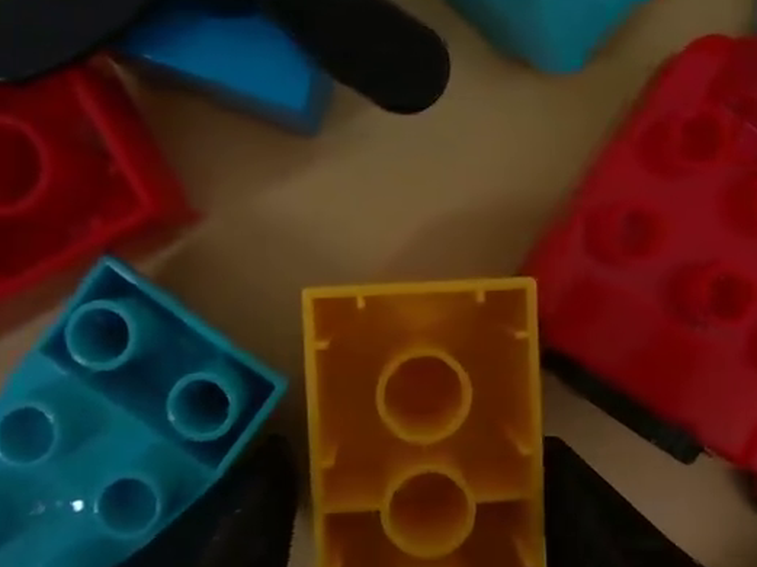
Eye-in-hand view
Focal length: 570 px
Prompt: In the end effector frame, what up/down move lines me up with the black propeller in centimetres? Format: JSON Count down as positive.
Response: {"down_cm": -6.7}

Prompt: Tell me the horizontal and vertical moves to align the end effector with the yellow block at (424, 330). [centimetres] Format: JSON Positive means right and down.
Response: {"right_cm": 0.2, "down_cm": -2.8}

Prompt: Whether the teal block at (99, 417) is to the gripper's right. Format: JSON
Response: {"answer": false}

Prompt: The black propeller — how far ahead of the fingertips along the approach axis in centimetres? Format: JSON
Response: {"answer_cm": 1.1}

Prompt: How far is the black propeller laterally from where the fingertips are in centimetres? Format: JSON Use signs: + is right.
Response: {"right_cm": -0.8}

